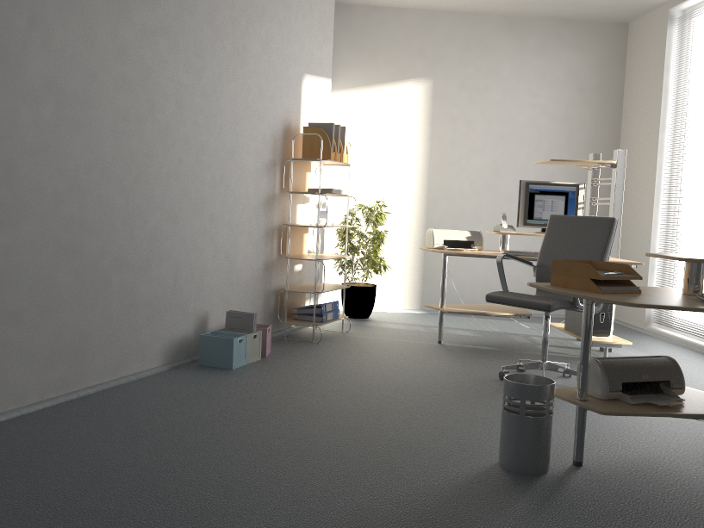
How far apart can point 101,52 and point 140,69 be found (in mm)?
324

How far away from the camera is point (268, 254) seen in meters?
5.80

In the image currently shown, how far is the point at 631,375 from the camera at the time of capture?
10.6 ft

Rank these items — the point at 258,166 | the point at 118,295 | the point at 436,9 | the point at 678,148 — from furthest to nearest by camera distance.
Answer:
the point at 436,9 → the point at 678,148 → the point at 258,166 → the point at 118,295

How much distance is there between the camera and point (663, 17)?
6973mm

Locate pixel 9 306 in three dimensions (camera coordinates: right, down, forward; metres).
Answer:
(-1.57, 0.19, 3.47)

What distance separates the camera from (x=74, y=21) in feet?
12.2

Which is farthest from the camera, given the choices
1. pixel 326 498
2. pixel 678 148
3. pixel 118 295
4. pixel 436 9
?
pixel 436 9

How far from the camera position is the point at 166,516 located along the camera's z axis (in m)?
2.50

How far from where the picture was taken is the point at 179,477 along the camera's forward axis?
9.37 ft

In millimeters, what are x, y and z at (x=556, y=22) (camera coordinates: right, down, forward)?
(2027, -2396, 7612)

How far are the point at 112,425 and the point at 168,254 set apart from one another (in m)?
1.38

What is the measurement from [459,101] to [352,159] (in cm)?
121

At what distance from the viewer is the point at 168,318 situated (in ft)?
15.2

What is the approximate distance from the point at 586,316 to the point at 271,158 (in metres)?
3.17

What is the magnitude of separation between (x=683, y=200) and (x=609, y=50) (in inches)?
76.2

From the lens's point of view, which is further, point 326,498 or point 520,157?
point 520,157

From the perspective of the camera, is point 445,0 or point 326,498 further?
point 445,0

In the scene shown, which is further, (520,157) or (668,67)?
(520,157)

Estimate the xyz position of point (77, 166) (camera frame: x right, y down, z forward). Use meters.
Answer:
(-1.38, -0.49, 3.82)

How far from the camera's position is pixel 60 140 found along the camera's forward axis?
12.1 ft

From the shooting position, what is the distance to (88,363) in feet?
13.1

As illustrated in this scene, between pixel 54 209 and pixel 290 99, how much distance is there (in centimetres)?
267
